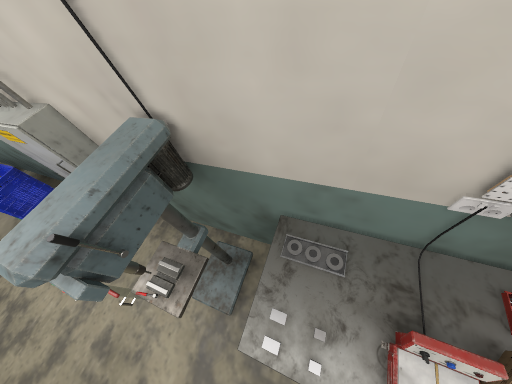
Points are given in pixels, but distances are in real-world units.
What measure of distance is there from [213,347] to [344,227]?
1.533 metres

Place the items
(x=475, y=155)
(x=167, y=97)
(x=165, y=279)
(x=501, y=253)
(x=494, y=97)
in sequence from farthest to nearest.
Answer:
1. (x=165, y=279)
2. (x=501, y=253)
3. (x=167, y=97)
4. (x=475, y=155)
5. (x=494, y=97)

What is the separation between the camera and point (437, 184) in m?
0.627

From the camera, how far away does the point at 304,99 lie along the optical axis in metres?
0.544

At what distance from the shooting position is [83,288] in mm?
620

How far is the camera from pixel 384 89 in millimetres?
453

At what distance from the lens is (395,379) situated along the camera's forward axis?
699 millimetres

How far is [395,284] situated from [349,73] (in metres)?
0.992

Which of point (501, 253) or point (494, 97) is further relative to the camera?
point (501, 253)

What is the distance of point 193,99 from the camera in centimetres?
69.2

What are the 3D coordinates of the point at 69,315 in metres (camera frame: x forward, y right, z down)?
(2.012, -2.016, 1.335)

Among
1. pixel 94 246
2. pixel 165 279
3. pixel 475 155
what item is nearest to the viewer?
pixel 475 155

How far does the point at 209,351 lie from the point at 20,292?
2.587 m

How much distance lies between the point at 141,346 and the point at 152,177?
184.6 cm

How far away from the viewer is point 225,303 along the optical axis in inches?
68.06

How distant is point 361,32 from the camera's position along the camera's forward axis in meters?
0.384

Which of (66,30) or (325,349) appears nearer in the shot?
(66,30)

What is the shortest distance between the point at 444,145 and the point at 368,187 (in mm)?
273

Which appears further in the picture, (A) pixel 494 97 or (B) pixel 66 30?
(B) pixel 66 30

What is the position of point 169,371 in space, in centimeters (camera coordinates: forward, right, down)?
(158.2, -73.5, 152.5)

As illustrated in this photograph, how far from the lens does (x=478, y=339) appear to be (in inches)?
30.10

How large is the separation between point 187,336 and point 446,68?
2285 mm

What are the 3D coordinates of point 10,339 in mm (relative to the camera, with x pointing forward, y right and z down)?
(1993, -2629, 1580)
